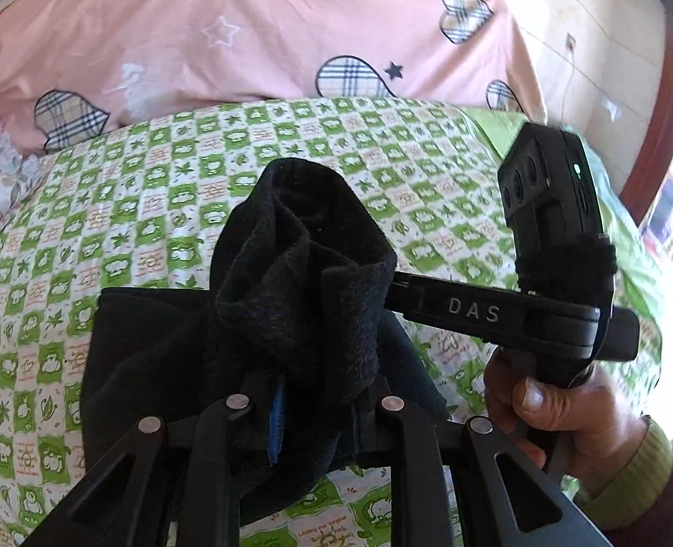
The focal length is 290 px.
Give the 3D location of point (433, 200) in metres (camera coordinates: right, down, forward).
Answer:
(0.134, -0.100, 0.378)

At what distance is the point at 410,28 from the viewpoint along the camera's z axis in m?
0.447

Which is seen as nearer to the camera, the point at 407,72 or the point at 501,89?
the point at 407,72

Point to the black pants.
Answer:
[302, 294]

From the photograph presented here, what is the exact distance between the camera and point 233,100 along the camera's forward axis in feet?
1.367

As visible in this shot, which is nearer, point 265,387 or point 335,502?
point 265,387

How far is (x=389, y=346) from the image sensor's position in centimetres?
19.8

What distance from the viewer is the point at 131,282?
23.7 cm

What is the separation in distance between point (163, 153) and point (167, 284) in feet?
0.735

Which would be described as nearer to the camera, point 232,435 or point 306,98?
point 232,435

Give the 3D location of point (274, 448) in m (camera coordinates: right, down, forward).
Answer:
(-0.016, 0.048, 0.069)

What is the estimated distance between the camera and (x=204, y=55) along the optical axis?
0.342 metres

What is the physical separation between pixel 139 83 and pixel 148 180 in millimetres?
202

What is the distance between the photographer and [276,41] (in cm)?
37.6

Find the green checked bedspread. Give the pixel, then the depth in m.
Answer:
[140, 199], 0.300 m

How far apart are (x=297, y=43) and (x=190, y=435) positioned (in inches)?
21.96

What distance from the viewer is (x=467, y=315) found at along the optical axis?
0.093 meters

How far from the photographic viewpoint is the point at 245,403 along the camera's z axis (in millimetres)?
75

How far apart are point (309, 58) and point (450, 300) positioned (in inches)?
20.54
